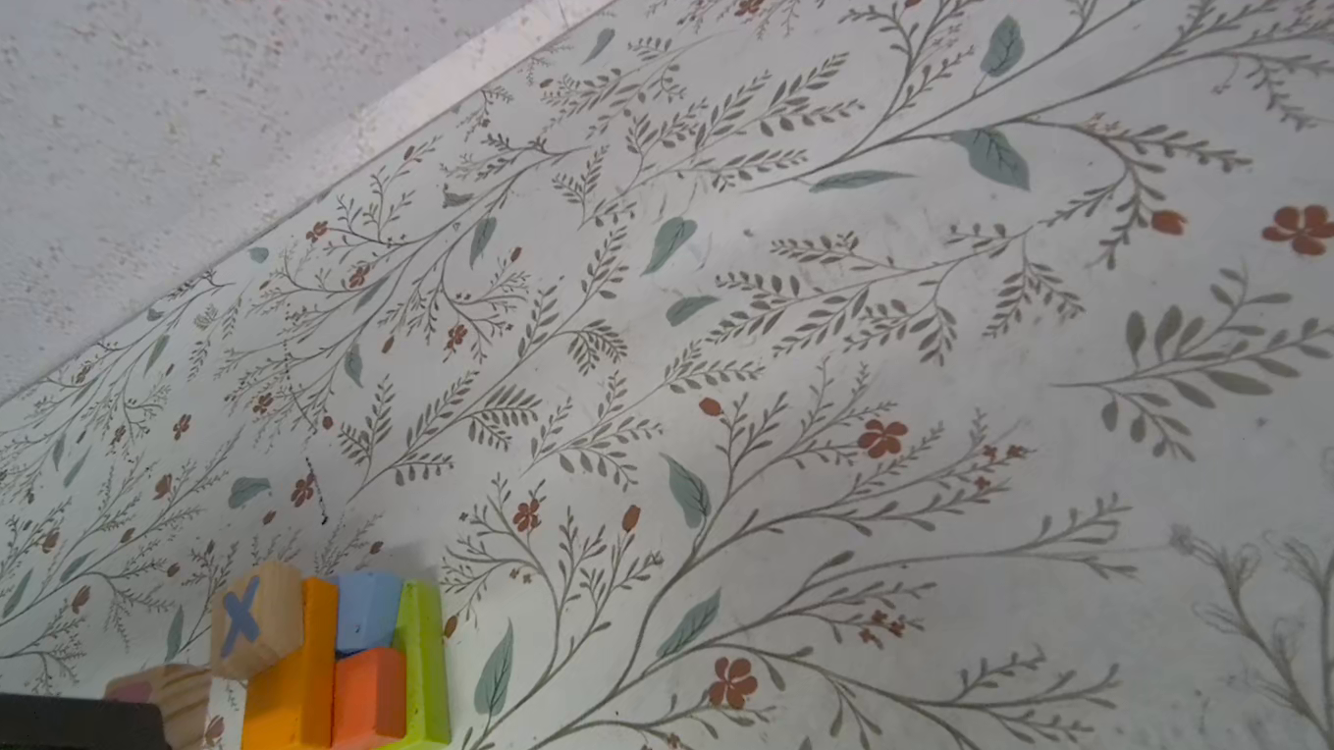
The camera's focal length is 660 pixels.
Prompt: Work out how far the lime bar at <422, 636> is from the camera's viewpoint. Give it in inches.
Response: 9.9 in

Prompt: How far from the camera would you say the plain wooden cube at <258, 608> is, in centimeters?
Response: 22.9 cm

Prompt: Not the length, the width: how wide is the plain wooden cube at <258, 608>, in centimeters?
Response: 3.3 cm

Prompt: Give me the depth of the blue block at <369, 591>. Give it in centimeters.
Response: 25.0 cm

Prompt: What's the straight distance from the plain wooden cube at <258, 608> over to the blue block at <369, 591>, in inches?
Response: 1.5 in

